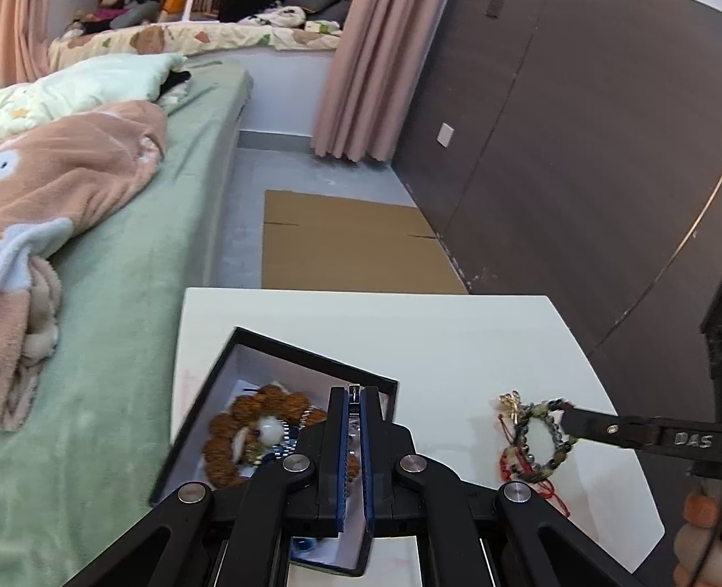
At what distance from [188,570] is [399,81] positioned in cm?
170.2

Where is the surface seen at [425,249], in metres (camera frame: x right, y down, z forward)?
(0.247, -0.169, 1.268)

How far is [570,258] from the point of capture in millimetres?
739

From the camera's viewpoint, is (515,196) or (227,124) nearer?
(227,124)

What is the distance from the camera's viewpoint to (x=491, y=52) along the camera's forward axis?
0.94 m

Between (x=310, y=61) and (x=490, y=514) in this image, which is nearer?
(x=490, y=514)

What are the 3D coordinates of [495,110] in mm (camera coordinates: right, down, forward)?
(467, -635, 978)

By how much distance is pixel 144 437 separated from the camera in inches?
7.06

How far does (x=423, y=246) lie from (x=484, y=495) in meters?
1.25

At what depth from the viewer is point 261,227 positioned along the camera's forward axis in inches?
43.67

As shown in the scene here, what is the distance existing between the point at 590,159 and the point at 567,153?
0.264 feet

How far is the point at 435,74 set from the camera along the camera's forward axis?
131.2 cm

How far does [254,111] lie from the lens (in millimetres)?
1443

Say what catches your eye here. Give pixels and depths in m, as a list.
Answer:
- white table (458,334): 0.326 m
- black box (261,351): 0.196 m
- green bed (141,269): 0.278 m

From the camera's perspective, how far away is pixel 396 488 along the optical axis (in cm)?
7.2

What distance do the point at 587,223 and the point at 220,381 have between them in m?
0.85

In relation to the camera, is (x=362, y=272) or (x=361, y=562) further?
(x=362, y=272)

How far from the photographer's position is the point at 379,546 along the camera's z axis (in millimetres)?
169
